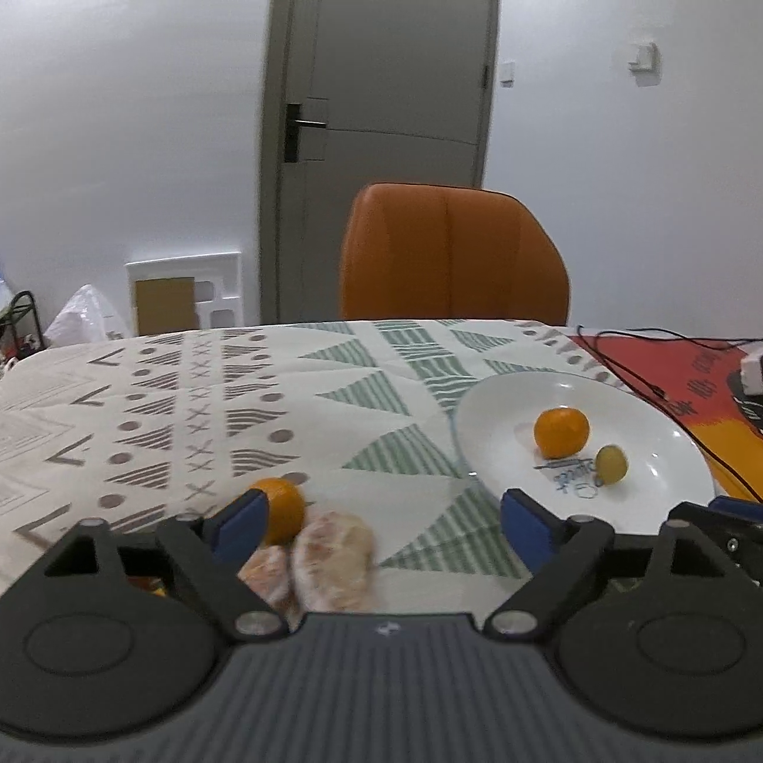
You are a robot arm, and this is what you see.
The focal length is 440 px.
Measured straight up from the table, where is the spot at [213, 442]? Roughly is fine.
0 cm

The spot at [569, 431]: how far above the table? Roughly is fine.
3 cm

